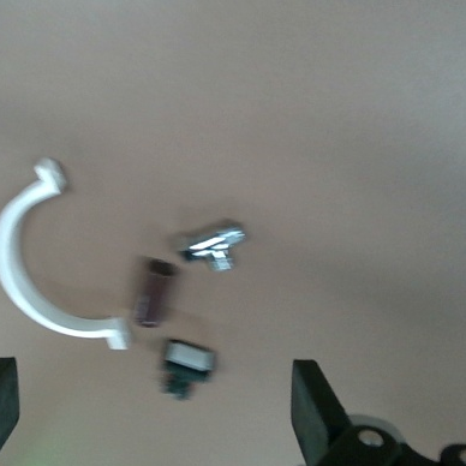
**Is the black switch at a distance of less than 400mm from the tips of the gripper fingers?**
yes

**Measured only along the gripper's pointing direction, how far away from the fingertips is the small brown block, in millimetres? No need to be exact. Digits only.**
271

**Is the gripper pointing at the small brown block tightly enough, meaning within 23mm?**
no

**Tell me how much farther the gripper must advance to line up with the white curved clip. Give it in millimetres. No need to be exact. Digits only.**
291

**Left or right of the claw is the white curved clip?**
left

